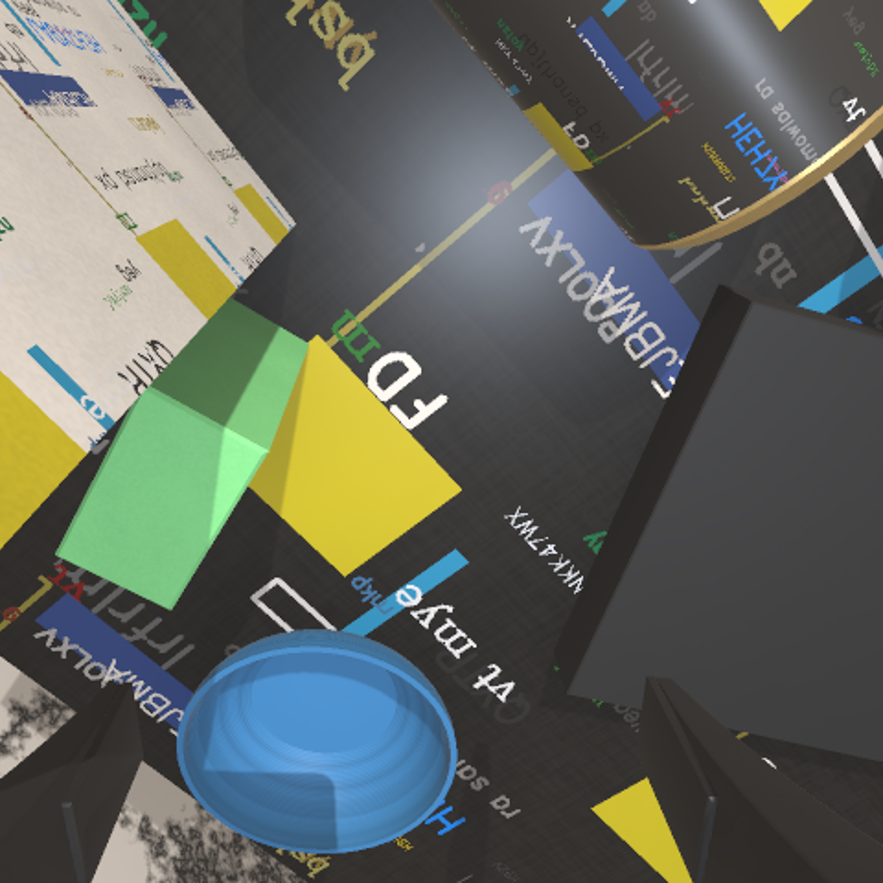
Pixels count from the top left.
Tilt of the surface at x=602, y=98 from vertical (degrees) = 43
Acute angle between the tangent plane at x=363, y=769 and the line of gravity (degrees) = 49
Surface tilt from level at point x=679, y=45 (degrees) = 23
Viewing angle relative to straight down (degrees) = 24
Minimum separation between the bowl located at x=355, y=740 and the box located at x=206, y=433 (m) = 0.048
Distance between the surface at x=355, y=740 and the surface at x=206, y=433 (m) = 0.166
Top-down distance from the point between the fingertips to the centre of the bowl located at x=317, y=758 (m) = 0.086
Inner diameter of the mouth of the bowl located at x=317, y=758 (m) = 0.084
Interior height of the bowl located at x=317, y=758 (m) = 0.025
